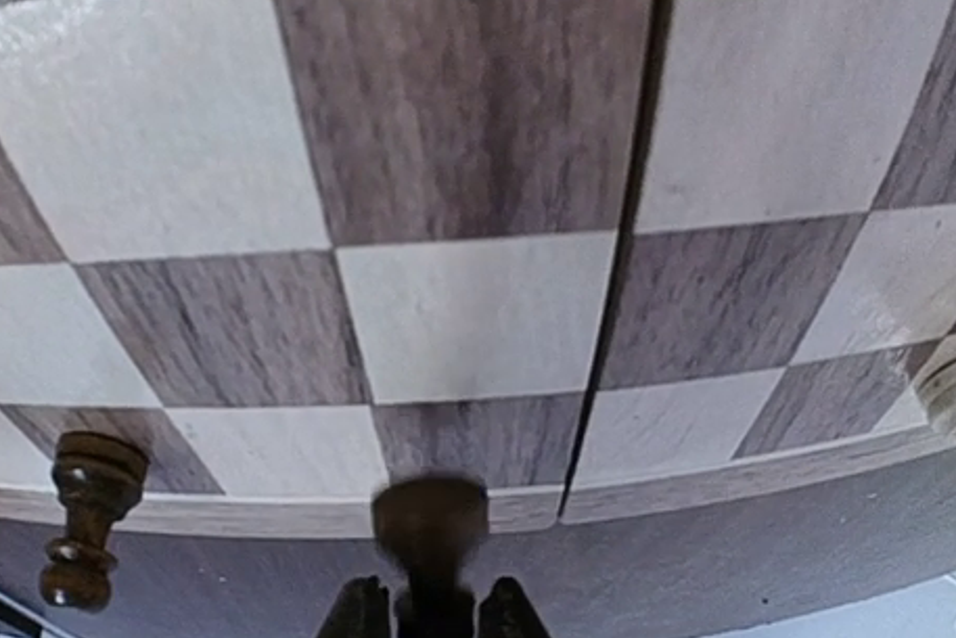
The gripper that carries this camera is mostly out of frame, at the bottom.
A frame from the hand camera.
<question>Is the robot's tool lined up with the dark pawn near (x=99, y=473), allowing 3.3 centimetres of error?</question>
<answer>No</answer>
<question>What's the approach distance from the fingertips to the dark pawn near (x=99, y=473) (cm)? Answer in a sentence.</question>
<answer>Along the gripper's pointing direction, the dark pawn near (x=99, y=473) lies ahead of the fingertips by 1.0 centimetres.</answer>
